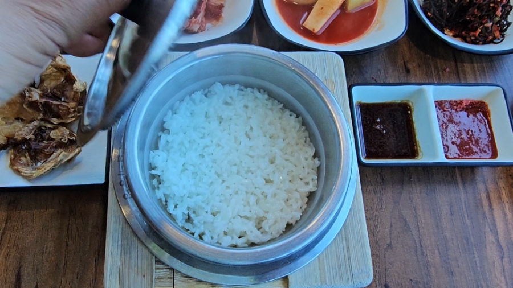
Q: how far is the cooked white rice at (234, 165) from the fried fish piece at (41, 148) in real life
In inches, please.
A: About 5.4in
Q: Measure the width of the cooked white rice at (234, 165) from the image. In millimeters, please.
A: About 116mm
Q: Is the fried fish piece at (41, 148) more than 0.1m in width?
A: Nope
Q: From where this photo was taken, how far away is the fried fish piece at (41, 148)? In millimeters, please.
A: About 357mm
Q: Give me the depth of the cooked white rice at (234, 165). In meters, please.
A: About 0.355m
